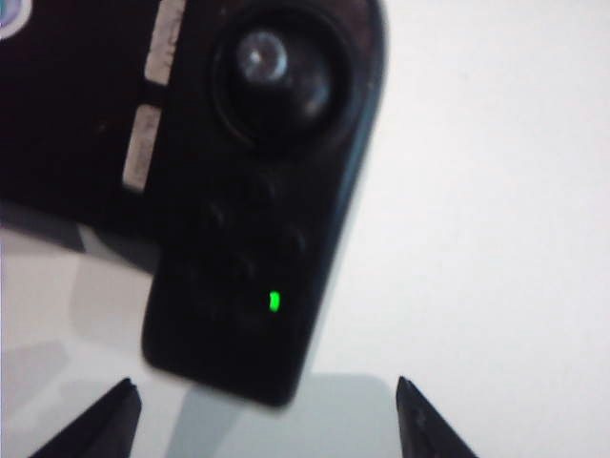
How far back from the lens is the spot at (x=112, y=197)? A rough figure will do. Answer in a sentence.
The spot at (x=112, y=197) sits about 0.11 m away.
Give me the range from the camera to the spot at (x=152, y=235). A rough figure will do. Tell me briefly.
Approximately 0.10 m.
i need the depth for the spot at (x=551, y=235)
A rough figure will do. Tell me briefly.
Somewhere near 0.13 m.
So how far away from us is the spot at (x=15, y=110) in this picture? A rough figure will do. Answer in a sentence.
It's about 0.11 m away.
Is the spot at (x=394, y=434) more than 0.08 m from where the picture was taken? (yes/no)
Yes.
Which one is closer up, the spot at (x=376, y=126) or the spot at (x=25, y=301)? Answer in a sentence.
The spot at (x=376, y=126) is nearer.
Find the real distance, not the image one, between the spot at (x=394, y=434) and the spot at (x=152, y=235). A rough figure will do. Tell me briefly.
0.10 m
